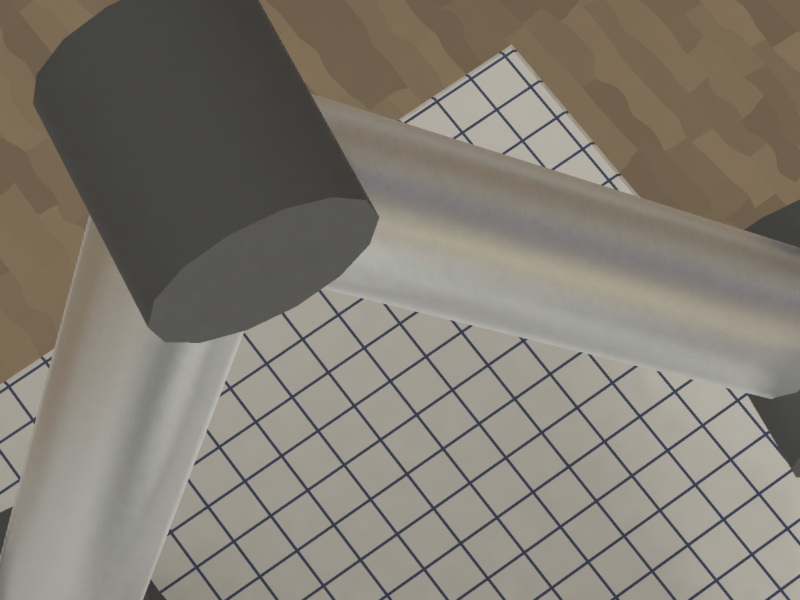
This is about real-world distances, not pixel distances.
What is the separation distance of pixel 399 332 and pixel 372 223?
1.319ft

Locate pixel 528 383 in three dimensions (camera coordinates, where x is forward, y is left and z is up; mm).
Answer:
(1105, -49, -32)

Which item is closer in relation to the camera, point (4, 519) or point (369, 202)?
point (369, 202)

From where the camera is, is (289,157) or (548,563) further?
(548,563)

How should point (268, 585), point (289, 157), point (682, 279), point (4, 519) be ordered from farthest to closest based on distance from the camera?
point (268, 585)
point (4, 519)
point (682, 279)
point (289, 157)

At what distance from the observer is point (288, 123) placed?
2.276 feet

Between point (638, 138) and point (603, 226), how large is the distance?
43.01 inches

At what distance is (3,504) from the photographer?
1.09 meters

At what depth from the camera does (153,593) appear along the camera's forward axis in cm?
104.1

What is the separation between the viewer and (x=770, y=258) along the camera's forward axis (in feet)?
2.82

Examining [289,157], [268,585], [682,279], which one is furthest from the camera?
[268,585]

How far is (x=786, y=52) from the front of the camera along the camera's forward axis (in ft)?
6.25

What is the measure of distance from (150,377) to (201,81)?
0.349ft

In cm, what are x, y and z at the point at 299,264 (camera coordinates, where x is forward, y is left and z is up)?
(71.3, 2.5, 0.9)

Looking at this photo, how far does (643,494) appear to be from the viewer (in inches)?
42.83

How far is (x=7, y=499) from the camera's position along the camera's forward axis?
1090 millimetres

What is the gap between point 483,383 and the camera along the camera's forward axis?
3.626ft

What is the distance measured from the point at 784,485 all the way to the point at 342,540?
16.7 cm

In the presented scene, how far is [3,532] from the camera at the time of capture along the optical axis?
37.63 inches

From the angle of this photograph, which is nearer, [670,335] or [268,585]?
[670,335]

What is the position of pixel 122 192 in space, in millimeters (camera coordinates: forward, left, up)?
(694, 66, 26)

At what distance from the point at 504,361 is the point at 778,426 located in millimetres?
224

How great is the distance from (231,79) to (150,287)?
0.05m
